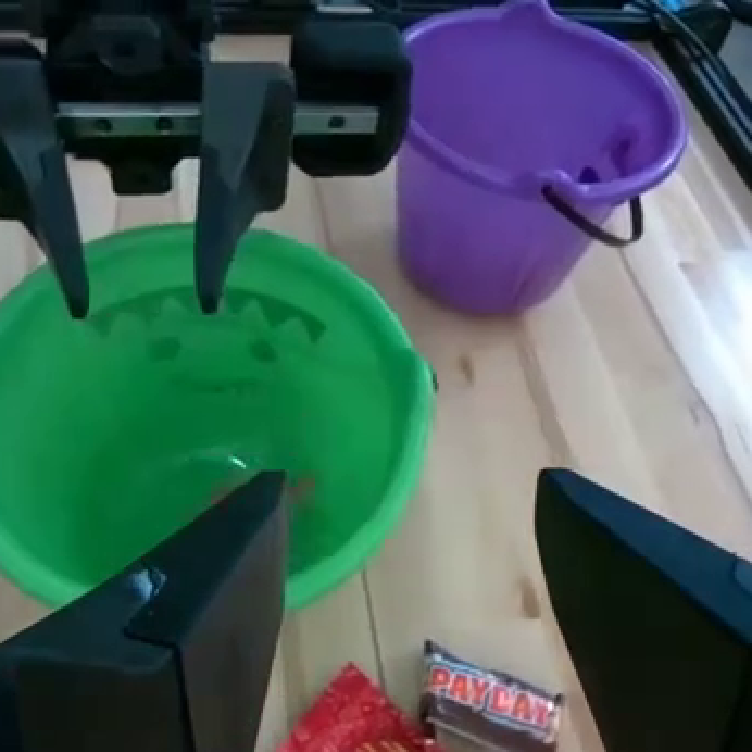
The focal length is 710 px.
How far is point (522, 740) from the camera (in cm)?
30.3
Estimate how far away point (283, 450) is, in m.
0.365
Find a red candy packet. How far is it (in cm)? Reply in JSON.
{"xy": [355, 742], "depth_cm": 31.0}
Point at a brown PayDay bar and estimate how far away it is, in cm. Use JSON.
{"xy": [481, 703], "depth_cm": 31.0}
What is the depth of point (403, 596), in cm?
35.4
